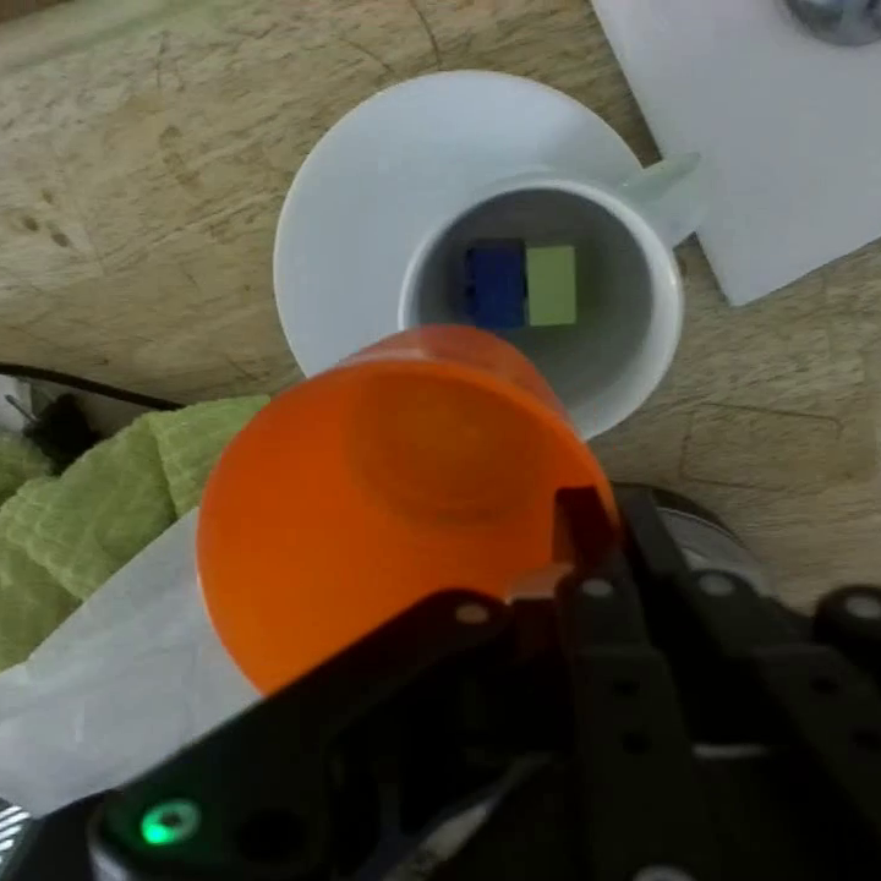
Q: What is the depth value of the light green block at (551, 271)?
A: 36.4 centimetres
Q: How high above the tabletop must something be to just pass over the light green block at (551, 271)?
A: 4.2 centimetres
